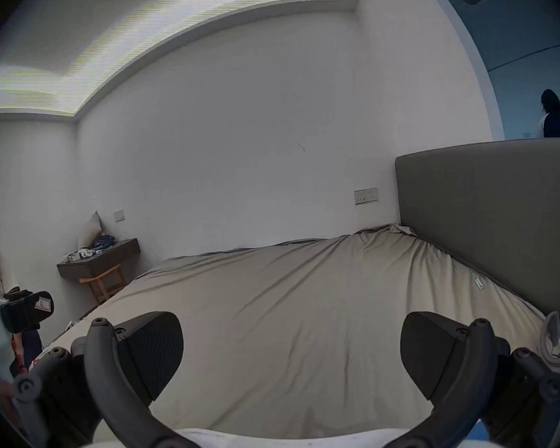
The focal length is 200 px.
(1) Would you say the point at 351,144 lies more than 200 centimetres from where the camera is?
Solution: no
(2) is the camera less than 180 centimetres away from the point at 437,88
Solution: yes
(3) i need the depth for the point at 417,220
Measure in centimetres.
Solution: around 99.3 centimetres
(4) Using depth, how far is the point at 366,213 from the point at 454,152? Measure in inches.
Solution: around 31.0 inches
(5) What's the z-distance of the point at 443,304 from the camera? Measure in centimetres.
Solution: around 44.2 centimetres
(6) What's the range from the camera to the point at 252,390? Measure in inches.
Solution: around 14.0 inches
